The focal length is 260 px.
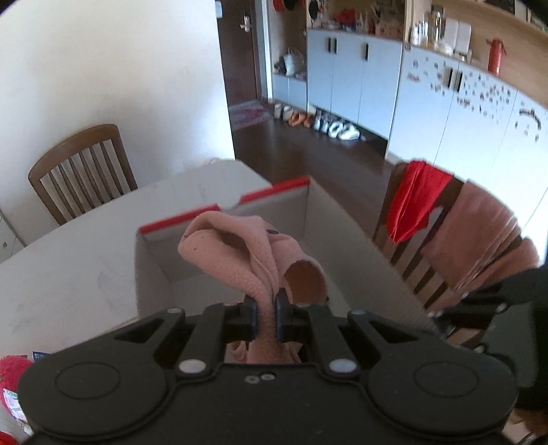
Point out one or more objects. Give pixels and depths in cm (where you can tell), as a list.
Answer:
- pink slipper (239, 253)
- box (304, 205): 30.2 cm

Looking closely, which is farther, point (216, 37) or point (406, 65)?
point (406, 65)

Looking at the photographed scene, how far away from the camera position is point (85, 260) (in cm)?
33.1

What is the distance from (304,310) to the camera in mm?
99

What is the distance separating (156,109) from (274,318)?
107.7cm

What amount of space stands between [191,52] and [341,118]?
59.00 inches

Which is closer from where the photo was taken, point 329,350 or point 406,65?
point 329,350

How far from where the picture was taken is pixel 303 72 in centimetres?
215.2

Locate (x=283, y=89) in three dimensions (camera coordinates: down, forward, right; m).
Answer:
(-1.509, 2.383, 0.127)

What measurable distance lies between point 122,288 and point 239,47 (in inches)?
108.06

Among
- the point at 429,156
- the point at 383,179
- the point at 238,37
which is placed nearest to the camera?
the point at 429,156

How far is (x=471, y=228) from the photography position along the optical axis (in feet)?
1.188

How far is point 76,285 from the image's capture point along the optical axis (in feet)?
0.980

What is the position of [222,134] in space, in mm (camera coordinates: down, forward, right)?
(-481, 1162, -237)

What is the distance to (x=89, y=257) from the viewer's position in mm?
335

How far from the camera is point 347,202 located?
1535 mm

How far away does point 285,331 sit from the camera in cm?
9.5

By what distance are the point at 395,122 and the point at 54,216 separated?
6.607ft
